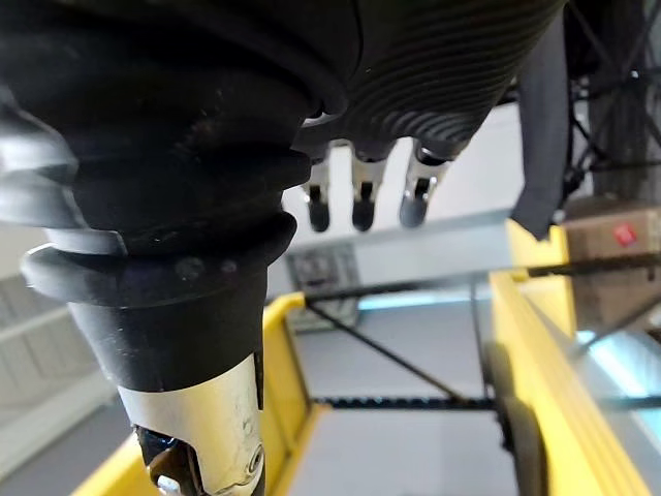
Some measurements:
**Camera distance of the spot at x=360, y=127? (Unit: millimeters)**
98 millimeters

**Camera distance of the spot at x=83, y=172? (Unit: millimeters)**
51 millimeters

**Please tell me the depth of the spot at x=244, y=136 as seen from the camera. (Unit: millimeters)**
60 millimeters

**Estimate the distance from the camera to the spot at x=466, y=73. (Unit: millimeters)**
75 millimeters

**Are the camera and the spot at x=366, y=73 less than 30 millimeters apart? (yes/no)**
No

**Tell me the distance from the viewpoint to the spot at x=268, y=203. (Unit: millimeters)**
72 millimeters

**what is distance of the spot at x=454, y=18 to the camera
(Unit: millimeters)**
62 millimeters

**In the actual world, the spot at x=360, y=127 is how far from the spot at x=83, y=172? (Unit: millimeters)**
75 millimeters

